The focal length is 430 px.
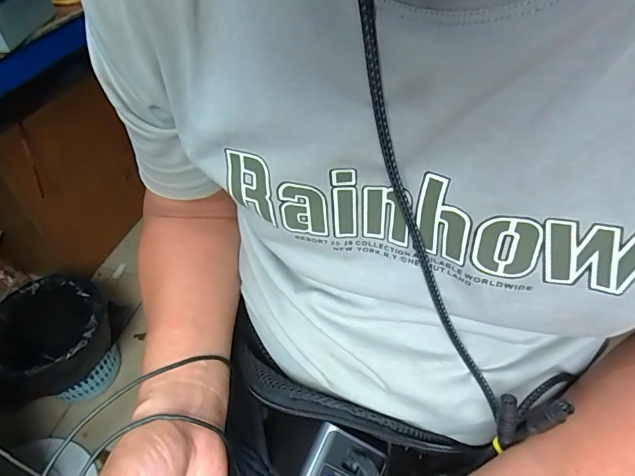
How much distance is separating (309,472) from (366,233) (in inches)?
6.12

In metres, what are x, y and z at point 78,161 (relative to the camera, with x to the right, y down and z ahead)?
(-0.615, -0.195, 1.072)

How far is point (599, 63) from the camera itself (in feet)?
0.494

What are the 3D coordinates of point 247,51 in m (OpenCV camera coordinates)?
(-0.033, -0.088, 0.200)

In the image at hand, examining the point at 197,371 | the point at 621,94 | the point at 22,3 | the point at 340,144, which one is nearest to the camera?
the point at 621,94

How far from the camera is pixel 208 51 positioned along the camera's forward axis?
21.7cm

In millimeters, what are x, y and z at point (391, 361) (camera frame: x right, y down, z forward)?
(46, 78, 269)

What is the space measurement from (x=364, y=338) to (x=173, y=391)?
132 mm

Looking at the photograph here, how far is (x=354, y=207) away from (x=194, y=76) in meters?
0.111

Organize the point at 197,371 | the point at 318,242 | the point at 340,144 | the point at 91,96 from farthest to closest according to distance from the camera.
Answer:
the point at 91,96
the point at 197,371
the point at 318,242
the point at 340,144

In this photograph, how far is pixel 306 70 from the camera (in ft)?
0.623

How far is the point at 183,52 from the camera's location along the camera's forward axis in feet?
0.734

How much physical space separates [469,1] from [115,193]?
4.119ft

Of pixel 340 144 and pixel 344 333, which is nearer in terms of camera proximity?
pixel 340 144

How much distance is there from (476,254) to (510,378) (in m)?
0.112

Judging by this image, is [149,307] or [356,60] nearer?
[356,60]

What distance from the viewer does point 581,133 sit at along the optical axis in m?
0.165

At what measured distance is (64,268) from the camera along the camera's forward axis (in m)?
1.172

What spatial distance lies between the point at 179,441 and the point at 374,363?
0.127 m

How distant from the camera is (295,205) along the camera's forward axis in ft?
0.793

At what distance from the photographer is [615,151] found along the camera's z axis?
0.541 ft

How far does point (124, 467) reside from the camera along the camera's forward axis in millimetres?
234

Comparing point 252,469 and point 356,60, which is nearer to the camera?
point 356,60
